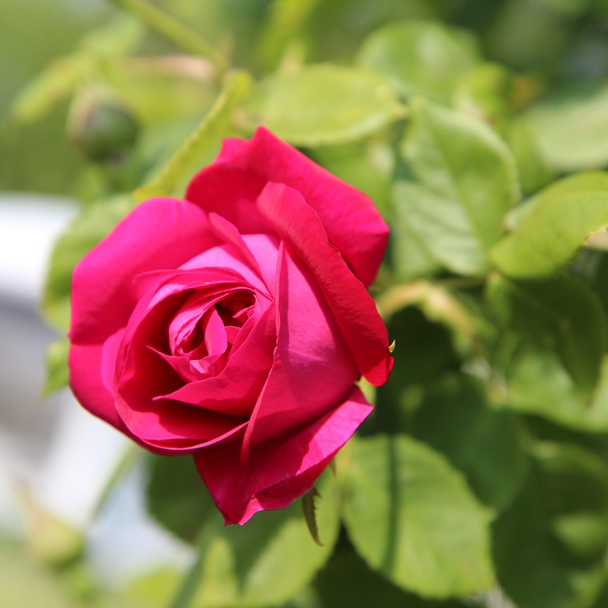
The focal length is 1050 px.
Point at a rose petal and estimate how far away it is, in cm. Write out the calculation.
Position in the image: (301, 360)
Edge pixels: (289, 433), (313, 277)
Size in the image = √((313 − 289)² + (433 − 277)²) = 158 px
Actual size ≈ 3.2 cm
Depth = focal length × actual size / size in the image = 1050 × 3.2 / 158 = 21.3 cm
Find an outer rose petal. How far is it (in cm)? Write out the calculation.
Position in the image: (331, 279)
Edge pixels: (273, 184), (388, 373)
Size in the image = √((388 − 273)² + (373 − 184)²) = 221 px
Actual size ≈ 4.4 cm
Depth = focal length × actual size / size in the image = 1050 × 4.4 / 221 = 20.9 cm
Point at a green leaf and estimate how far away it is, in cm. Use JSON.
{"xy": [580, 219], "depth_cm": 23.8}
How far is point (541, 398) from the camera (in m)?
0.294
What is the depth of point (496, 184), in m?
0.287
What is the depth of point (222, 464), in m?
0.216
